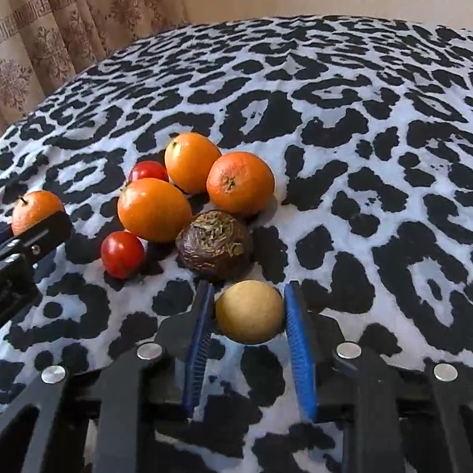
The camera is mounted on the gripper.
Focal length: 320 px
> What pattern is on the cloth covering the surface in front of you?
It has black leopard-style spots on a white background.
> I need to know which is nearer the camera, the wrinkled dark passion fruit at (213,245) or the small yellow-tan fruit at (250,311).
the small yellow-tan fruit
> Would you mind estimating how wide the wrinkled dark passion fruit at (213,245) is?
3.8 centimetres
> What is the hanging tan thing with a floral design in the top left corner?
It looks like a curtain.
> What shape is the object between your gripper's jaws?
Round, like a ball
